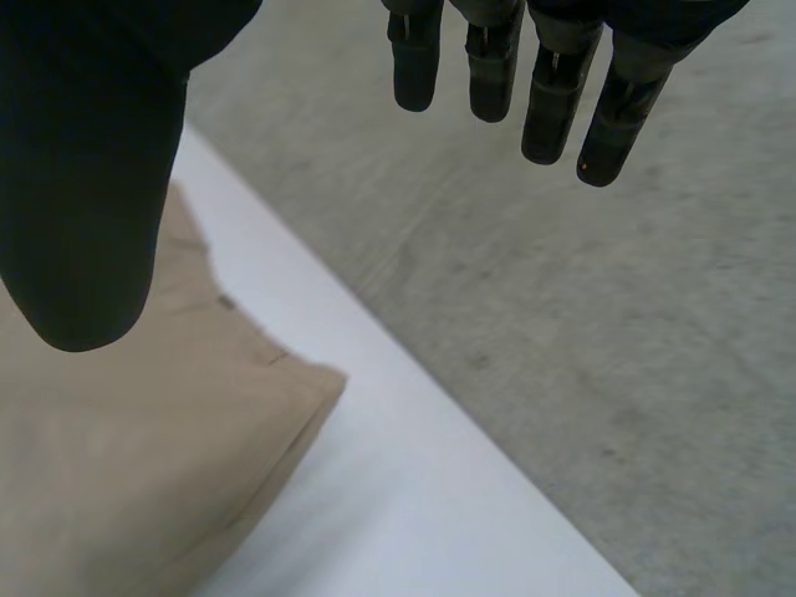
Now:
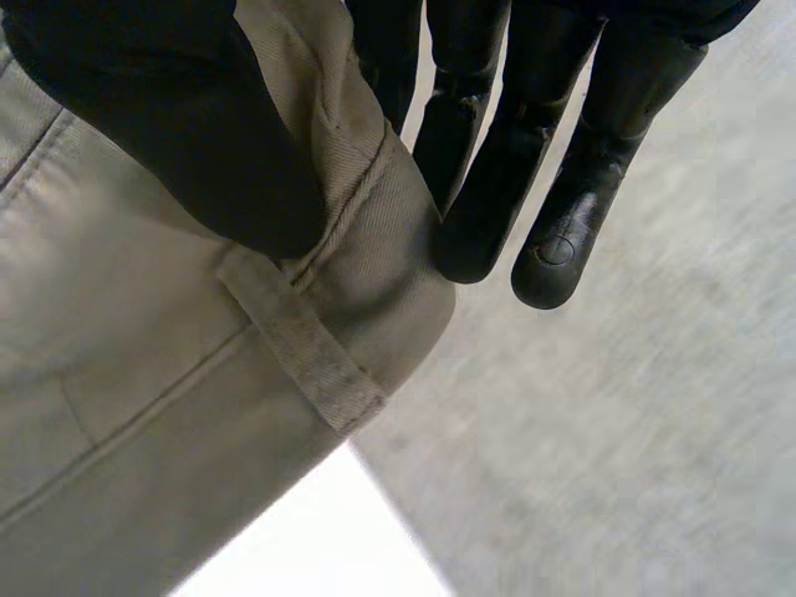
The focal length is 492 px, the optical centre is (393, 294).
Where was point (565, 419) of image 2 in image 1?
[674, 305]
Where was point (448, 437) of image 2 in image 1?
[535, 345]
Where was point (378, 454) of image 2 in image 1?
[458, 375]
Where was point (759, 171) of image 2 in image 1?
out of view
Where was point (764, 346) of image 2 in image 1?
out of view
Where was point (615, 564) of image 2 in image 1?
[753, 461]
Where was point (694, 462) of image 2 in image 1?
out of view
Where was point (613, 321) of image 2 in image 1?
[724, 178]
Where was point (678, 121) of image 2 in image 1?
out of view
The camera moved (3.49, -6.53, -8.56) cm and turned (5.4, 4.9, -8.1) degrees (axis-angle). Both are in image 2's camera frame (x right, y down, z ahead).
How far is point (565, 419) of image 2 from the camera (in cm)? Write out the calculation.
Match in image 1: (674, 305)
Lens distortion: small
With the camera's turn undone = (674, 305) rotated by (-5.4, -4.9, 8.1) degrees = (616, 385)
Disparity in x = 616 - 565 = 51 px
Pixels from centre = 616 - 393 = 223 px
Depth = (focal length * move right - pixels from centre * move ahead) / disparity = (492 * 3.49 - 223 * (-8.56)) / 51 = (1717.08 - (-1908.88)) / 51 = 3625.96 / 51 = 71.1 cm
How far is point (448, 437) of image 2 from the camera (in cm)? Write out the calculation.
Match in image 1: (535, 345)
Lens distortion: small
With the camera's turn undone = (535, 345) rotated by (-5.4, -4.9, 8.1) degrees = (481, 407)
Disparity in x = 481 - 448 = 33 px
Pixels from centre = 481 - 393 = 88 px
Depth = (focal length * move right - pixels from centre * move ahead) / disparity = (492 * 3.49 - 88 * (-8.56)) / 33 = (1717.08 - (-753.28)) / 33 = 2470.36 / 33 = 74.9 cm
